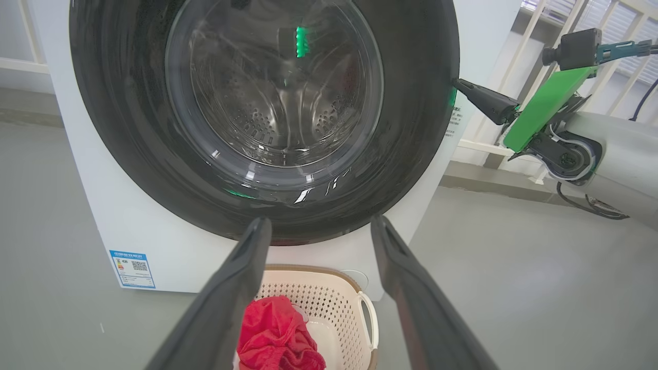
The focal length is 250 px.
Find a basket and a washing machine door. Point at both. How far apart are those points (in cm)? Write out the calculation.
Basket: at (329, 275), depth ~ 49.8 cm
Washing machine door: at (416, 128), depth ~ 33.6 cm
Difference in the image plane ~ 28.7 cm
Depth difference = 49.8 - 33.6 = 16.2 cm
Straight-line distance = sqrt(difference in the image plane**2 + depth difference**2) = sqrt(28.7**2 + 16.2**2) = 33.0 cm
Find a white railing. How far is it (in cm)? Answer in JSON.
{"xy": [524, 41], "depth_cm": 112.4}
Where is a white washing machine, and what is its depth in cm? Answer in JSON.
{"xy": [128, 215], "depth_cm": 39.8}
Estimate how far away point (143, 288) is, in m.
0.496
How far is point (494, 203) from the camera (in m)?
1.238
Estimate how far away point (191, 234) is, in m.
0.431
